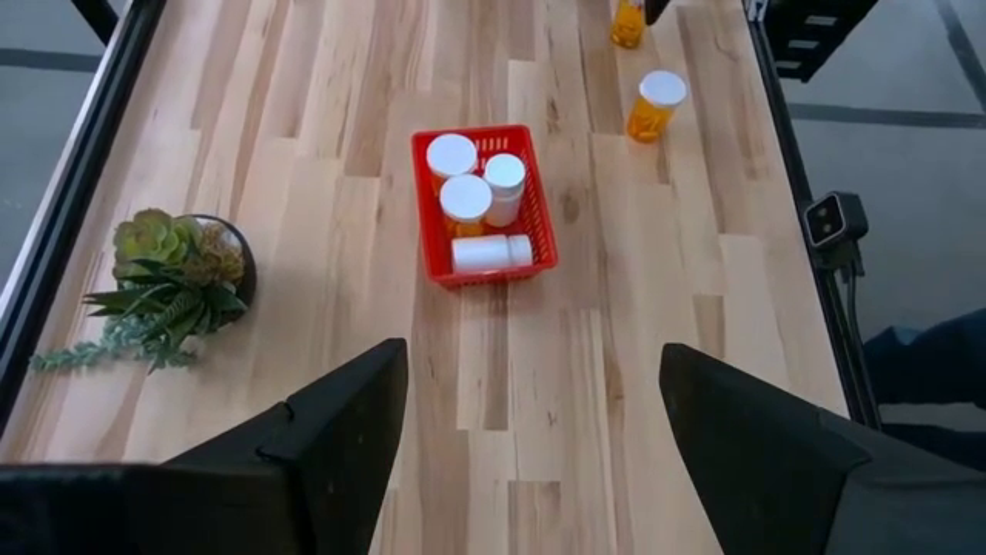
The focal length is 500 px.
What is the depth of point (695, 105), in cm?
59.0
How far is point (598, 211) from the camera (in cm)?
52.0
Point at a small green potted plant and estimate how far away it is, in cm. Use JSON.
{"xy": [182, 269], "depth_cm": 35.4}
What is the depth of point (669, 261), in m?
0.504
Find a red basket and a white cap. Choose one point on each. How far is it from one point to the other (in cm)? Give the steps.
Red basket: at (501, 139), depth ≈ 48.3 cm
White cap: at (663, 85), depth ≈ 50.9 cm
Gap in the image plane ≈ 17.8 cm
Depth gap = 50.9 − 48.3 = 2.6 cm
Distance = √(gap in the image plane² + depth gap²) = √(17.8² + 2.6²) = 18.0 cm
